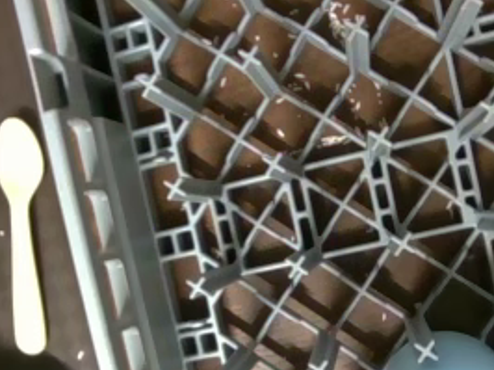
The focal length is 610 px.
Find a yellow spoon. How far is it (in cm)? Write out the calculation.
Pixel: (17, 147)
Edges: (19, 119), (22, 350)
Apparent span = sqrt((22 - 19)^2 + (350 - 119)^2) = 231 px
Actual span ≈ 15.8 cm
Depth = focal length * actual span / apparent span = 610 * 15.8 / 231 = 41.7 cm
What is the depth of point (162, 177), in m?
0.397
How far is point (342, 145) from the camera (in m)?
0.374
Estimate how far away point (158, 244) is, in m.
0.390
